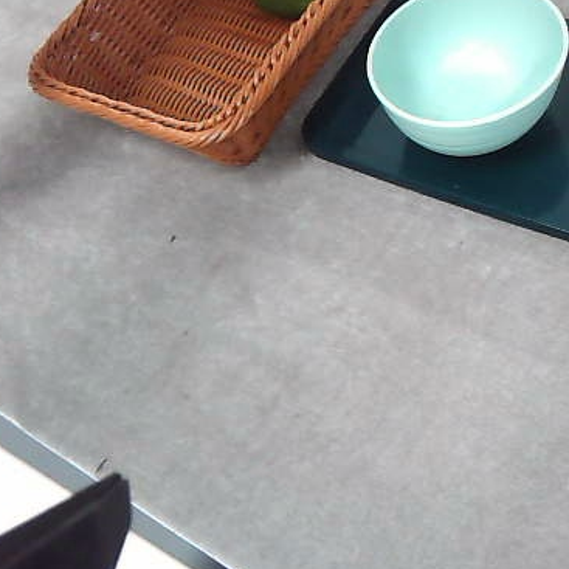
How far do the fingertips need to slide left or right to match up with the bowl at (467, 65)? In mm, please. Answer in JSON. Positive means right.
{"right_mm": 54}
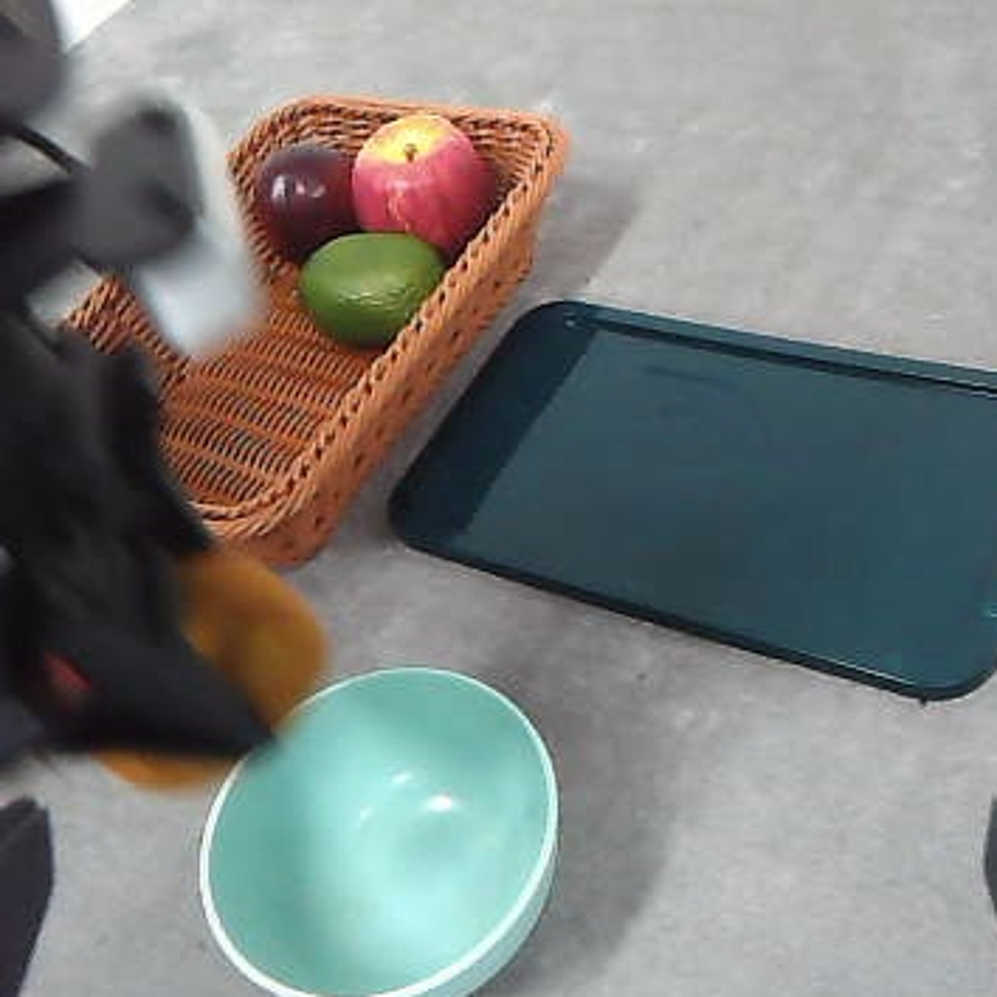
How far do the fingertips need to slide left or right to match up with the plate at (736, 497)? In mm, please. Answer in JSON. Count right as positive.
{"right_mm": 92}
